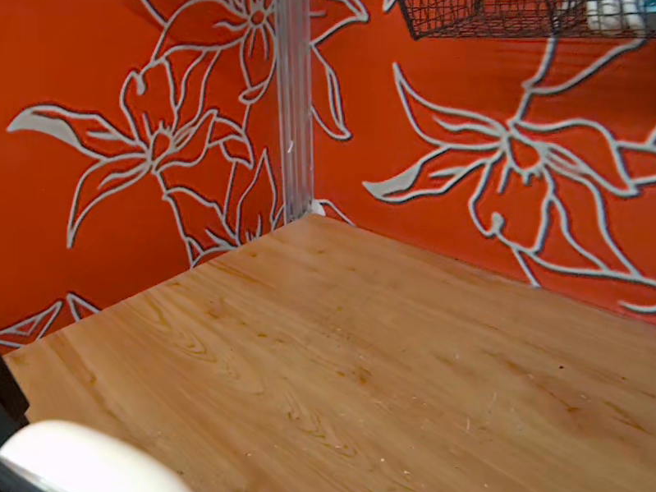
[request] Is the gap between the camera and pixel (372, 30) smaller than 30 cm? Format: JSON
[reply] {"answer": false}
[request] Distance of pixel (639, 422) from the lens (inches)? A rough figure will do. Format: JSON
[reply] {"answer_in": 21}
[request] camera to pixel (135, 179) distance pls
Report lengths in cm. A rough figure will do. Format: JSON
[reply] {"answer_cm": 71}
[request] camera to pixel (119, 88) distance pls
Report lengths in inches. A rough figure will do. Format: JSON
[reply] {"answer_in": 26}
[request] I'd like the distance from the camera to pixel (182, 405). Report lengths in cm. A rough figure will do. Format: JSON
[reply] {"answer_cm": 52}
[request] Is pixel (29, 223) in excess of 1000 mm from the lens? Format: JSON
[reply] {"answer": false}
